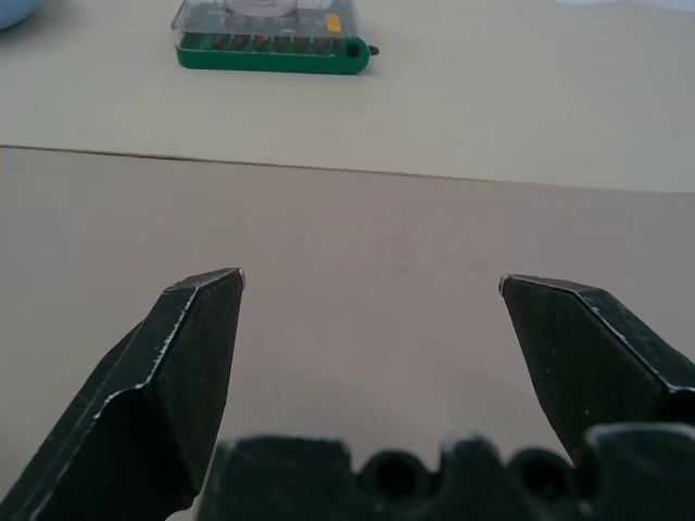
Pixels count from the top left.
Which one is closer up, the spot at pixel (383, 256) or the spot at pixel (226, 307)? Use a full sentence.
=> For the spot at pixel (383, 256) versus the spot at pixel (226, 307), closer to the camera is the spot at pixel (226, 307).
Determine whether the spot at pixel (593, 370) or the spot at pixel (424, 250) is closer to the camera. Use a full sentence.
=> Between the spot at pixel (424, 250) and the spot at pixel (593, 370), the nearer to the camera turns out to be the spot at pixel (593, 370).
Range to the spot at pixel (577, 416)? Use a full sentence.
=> The image puts the spot at pixel (577, 416) at a depth of 0.073 meters.
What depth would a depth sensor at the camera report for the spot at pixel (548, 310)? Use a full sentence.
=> The spot at pixel (548, 310) lies at roughly 0.081 meters from the camera.
